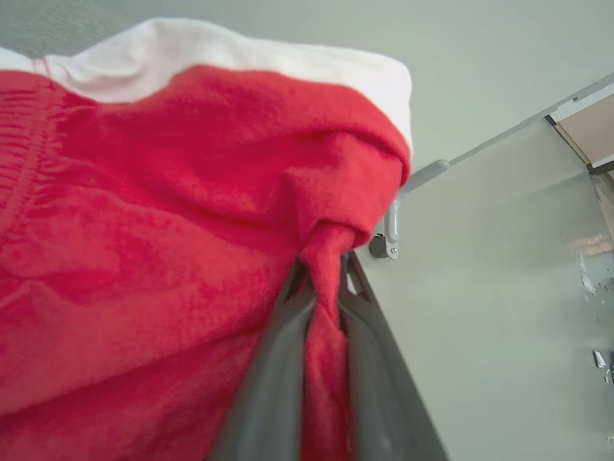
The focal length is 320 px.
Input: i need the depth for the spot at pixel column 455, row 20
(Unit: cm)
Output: 45.5 centimeters
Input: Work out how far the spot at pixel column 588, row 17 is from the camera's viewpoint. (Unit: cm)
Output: 43.0 centimeters
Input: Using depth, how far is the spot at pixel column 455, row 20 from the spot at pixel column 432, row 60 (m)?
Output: 0.061 meters
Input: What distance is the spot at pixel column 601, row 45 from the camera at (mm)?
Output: 458 millimeters
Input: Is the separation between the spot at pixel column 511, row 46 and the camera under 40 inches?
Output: yes
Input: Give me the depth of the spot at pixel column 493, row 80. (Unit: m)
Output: 0.515 meters
